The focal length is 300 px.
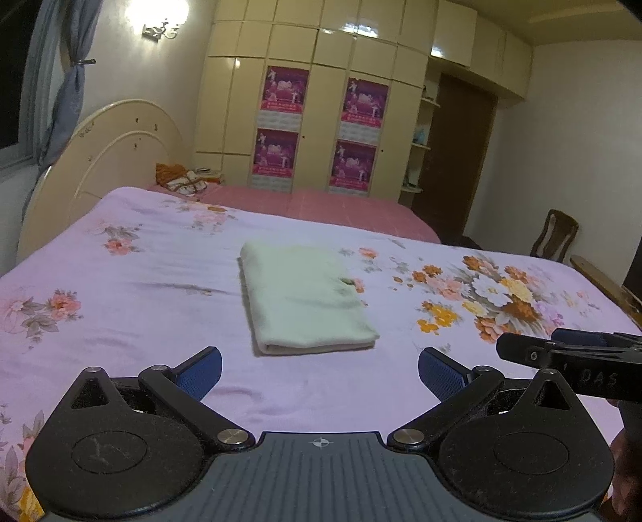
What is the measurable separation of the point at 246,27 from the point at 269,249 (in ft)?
9.27

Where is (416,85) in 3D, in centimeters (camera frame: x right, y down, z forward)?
(93.7, -194.8, 245.7)

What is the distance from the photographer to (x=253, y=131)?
2580 mm

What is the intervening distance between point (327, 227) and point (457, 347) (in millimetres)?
515

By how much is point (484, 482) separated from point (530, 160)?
3736 mm

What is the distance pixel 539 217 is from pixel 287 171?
106.72 inches

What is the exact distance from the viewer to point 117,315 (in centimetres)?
37.0

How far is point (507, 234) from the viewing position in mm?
3081

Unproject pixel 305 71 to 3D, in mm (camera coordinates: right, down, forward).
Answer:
(-174, -1955, 2331)

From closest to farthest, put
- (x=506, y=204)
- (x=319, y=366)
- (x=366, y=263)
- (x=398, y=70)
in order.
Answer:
(x=319, y=366), (x=366, y=263), (x=398, y=70), (x=506, y=204)

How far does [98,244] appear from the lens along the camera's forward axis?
0.49 meters

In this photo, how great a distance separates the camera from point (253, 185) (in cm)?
283.4

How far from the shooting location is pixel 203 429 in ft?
0.20

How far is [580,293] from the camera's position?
0.77 metres

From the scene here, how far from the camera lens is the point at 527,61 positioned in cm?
222.7

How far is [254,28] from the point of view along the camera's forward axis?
2045mm

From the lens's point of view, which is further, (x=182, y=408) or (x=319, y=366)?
(x=319, y=366)

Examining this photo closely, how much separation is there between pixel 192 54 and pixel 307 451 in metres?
2.87

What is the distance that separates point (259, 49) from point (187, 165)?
1.32m

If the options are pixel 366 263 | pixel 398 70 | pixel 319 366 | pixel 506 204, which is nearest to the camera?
pixel 319 366

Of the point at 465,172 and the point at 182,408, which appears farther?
the point at 465,172

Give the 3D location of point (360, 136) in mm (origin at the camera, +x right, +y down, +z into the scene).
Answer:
(370, -1406, 2715)

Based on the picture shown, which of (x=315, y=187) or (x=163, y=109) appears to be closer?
(x=163, y=109)
